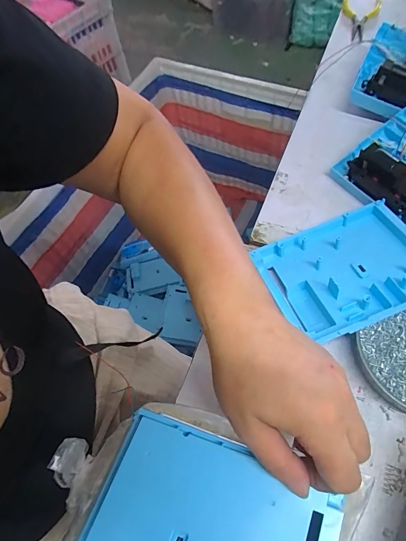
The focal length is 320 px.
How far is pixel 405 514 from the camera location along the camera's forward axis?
208 millimetres

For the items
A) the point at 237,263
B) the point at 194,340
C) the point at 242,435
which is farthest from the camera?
the point at 194,340

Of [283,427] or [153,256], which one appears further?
[153,256]

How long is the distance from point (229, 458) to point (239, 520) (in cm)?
3.7

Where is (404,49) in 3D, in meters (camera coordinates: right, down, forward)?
(0.297, -0.316, 0.496)

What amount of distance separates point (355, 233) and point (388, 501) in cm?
25.7

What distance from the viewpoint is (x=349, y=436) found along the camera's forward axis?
0.165 metres

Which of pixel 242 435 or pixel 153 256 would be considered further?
pixel 153 256

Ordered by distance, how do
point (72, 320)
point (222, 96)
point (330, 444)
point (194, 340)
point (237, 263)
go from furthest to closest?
point (222, 96) → point (194, 340) → point (72, 320) → point (237, 263) → point (330, 444)

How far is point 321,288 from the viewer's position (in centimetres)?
31.0

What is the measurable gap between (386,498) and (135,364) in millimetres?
298

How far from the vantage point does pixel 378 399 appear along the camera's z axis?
0.854ft

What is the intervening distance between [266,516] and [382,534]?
0.363 ft

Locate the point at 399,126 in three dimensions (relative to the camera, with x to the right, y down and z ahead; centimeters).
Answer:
(24.3, -17.2, 40.2)

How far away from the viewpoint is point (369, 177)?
362 millimetres

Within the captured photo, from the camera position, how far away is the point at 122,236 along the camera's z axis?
119.1cm

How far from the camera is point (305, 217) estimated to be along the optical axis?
374 mm

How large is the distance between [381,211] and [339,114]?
199 millimetres

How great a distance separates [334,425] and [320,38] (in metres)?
2.084

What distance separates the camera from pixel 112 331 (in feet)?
1.365

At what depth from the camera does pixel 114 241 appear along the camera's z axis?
45.84 inches

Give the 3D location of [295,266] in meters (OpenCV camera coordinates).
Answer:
(0.098, -0.001, 0.336)

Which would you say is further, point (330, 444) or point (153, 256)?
point (153, 256)
